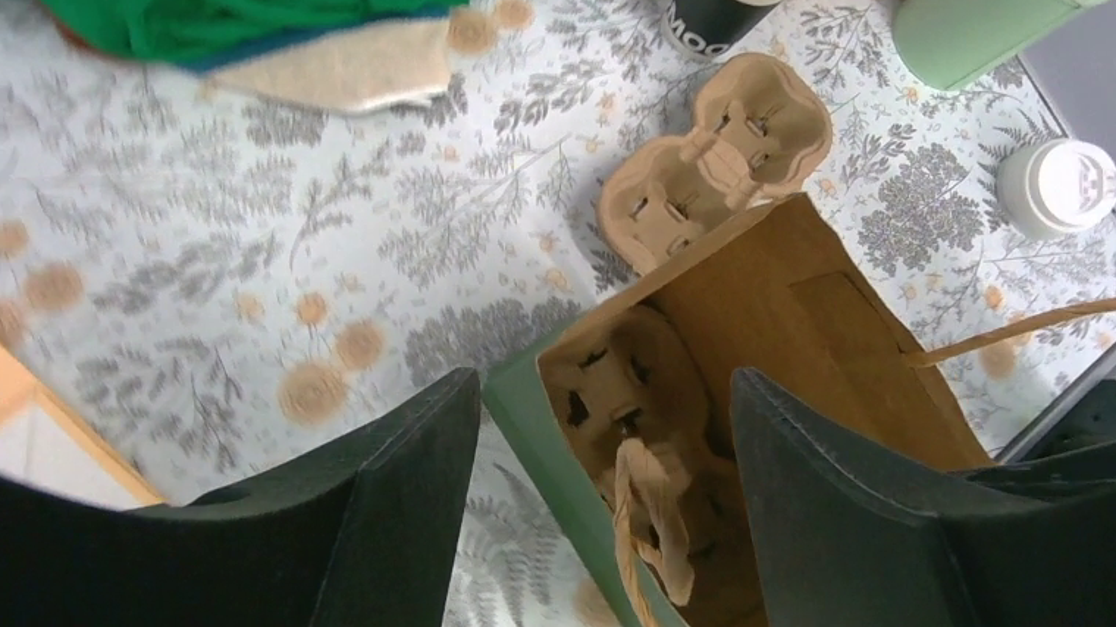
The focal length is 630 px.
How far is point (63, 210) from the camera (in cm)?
38.5
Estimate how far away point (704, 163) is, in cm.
46.1
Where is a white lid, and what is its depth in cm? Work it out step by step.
Location: (1074, 175)
Opposite edges: (1059, 222), (1090, 144)
Size in the image = √((1090 - 1059)² + (222 - 144)²) = 84 px
True size ≈ 8.0 cm
Distance from the camera = focal length × true size / size in the image = 630 × 8.0 / 84 = 60.0 cm
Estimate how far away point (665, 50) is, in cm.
53.1
